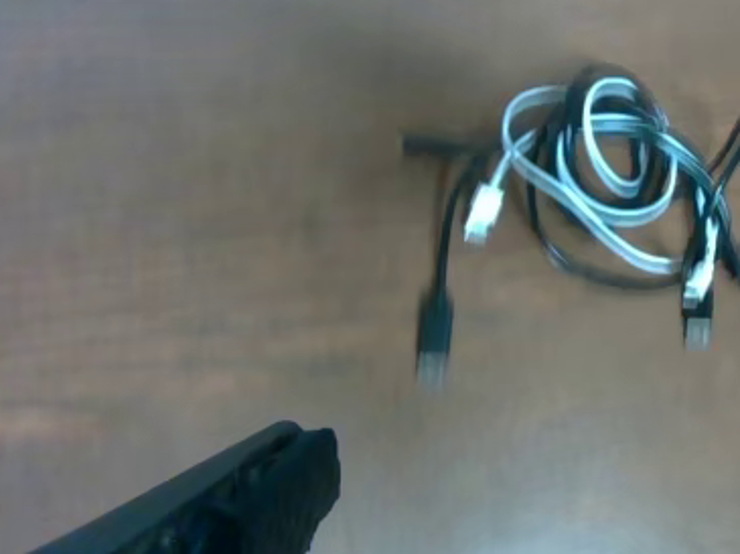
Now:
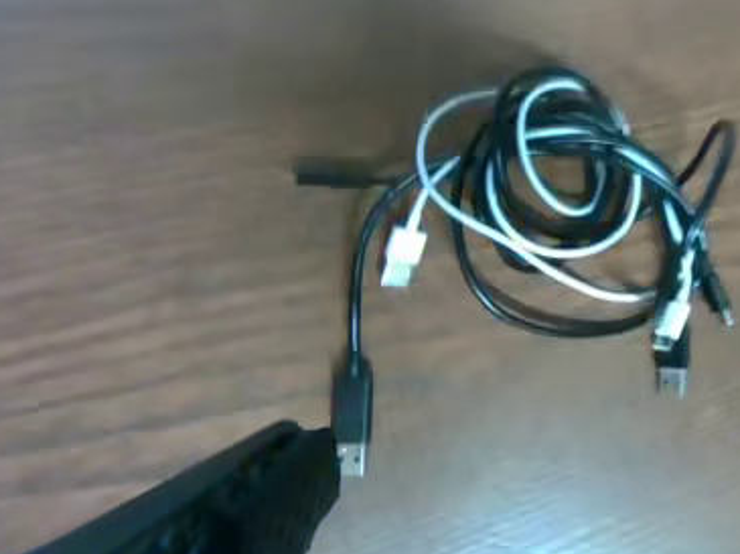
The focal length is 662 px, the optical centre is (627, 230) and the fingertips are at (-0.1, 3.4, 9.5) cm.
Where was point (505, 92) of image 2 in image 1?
[575, 82]
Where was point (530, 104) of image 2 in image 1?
[594, 92]
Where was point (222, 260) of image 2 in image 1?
[339, 205]
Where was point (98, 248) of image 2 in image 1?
[241, 190]
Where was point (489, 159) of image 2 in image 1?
[561, 133]
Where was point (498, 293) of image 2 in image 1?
[559, 247]
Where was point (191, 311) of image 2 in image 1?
[313, 244]
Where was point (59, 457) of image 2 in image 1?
[206, 348]
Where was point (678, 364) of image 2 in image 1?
[703, 315]
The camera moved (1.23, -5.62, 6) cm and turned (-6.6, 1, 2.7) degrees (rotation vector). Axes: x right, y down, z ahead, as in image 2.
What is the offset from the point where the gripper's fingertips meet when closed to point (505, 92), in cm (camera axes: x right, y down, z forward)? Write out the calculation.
In image 1: (575, 82)
Lens distortion: small
Corrected for the turn = (575, 82) rotated by (6.6, -1, -2.7) degrees = (552, 2)
Shift in y = 2 − 92 = -90 px
Pixels from centre = 2 − 230 = -228 px
Depth = (focal length × move down − pixels from centre × move ahead) / shift = (662 × (-5.62) − (-228) × 6) / (-90) = (-3720.44 − (-1368)) / (-90) = -2352.44 / (-90) = 26.1 cm
Right of the camera = (x − centre x) × depth / focal length = (505 − 627) × 26.1 / 662 = -4.8 cm
Down from the camera = (y − centre y) × depth / focal length = (92 − 230) × 26.1 / 662 = -5.4 cm
Offset = (right, down, depth) − fingertips = (-4.8, -5.4, 26.1) − (-0.1, 3.4, 9.5) = (-4.7, -8.8, 16.6) cm
Between the fingers? no
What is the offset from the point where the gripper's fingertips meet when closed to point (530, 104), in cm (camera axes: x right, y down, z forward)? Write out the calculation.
In image 1: (594, 92)
Lens distortion: small
Corrected for the turn = (594, 92) rotated by (6.6, -1, -2.7) degrees = (573, 12)
Shift in y = 12 − 104 = -92 px
Pixels from centre = 12 − 230 = -218 px
Depth = (focal length × move down − pixels from centre × move ahead) / shift = (662 × (-5.62) − (-218) × 6) / (-92) = (-3720.44 − (-1308)) / (-92) = -2412.44 / (-92) = 26.2 cm
Right of the camera = (x − centre x) × depth / focal length = (530 − 627) × 26.2 / 662 = -3.8 cm
Down from the camera = (y − centre y) × depth / focal length = (104 − 230) × 26.2 / 662 = -5.0 cm
Offset = (right, down, depth) − fingertips = (-3.8, -5.0, 26.2) − (-0.1, 3.4, 9.5) = (-3.7, -8.4, 16.7) cm
Between the fingers? no
